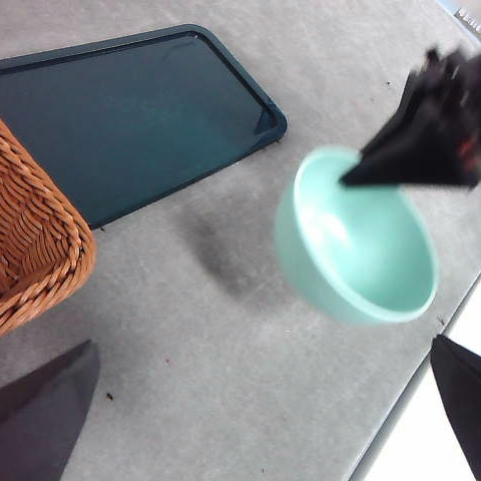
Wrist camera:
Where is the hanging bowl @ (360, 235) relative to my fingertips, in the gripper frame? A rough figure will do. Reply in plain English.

In the end effector's own frame, reaching the hanging bowl @ (360, 235) takes a move of 3 inches right, 2 inches down and 10 inches forward.

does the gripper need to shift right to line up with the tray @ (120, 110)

no

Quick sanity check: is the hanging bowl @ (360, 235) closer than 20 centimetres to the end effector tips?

no

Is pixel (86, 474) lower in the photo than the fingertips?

Yes.

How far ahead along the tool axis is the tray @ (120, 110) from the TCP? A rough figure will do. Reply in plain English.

Looking down the gripper's axis, the fingertips are behind the tray @ (120, 110) by 12 inches.

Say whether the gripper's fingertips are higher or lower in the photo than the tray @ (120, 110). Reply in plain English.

The gripper's fingertips are lower in the photo.

